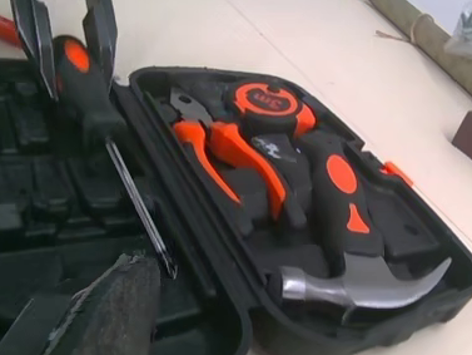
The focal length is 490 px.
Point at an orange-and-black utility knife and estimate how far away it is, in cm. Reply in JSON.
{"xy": [268, 108], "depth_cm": 34.6}
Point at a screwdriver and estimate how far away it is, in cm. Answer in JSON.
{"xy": [83, 89], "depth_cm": 27.0}
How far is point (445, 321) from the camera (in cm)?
26.1
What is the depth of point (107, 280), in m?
0.078
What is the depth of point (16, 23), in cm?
27.4
